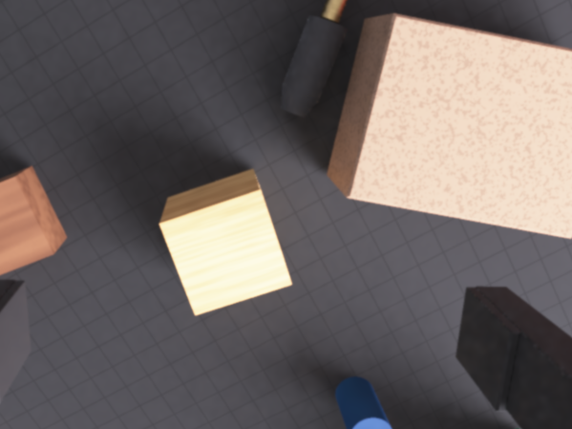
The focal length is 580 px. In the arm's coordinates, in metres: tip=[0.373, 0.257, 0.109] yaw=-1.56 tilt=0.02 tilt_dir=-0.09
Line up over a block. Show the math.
Block: at (223, 243)
Going straight down, the gripper lands at: (238, 259)
Offset right in the picture ≈ -0.005 m
Offset up in the picture ≈ 0.005 m
Picture right, in the arm's axes = (cos(yaw), sin(yaw)) = (cos(-1.56), sin(-1.56)) = (0.011, -1.000)
Picture up, in the arm's axes = (-sin(yaw), cos(yaw)) = (1.000, 0.011)
Move = offset right × picture right + offset up × picture up = -0.005 × (0.011, -1.000) + 0.005 × (1.000, 0.011) = (0.005, 0.005) m
New position = tip + move = (0.373, 0.257) + (0.005, 0.005) = (0.378, 0.262) m
Distance to move = √(0.005² + 0.005²) = 0.007 m
Lined up before the move (within 0.02 m)? 0.007 < 0.02, so yes
